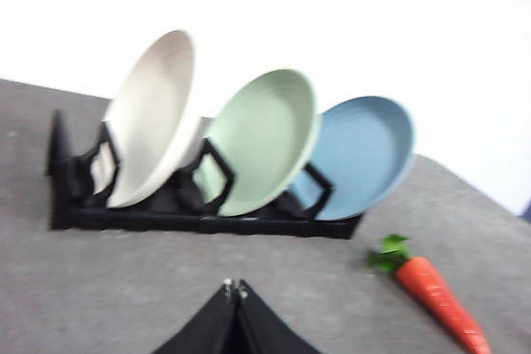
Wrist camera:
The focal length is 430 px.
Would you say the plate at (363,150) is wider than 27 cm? No.
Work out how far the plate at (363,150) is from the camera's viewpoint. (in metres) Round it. 0.60 m.
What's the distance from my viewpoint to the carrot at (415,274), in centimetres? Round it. 53 cm.
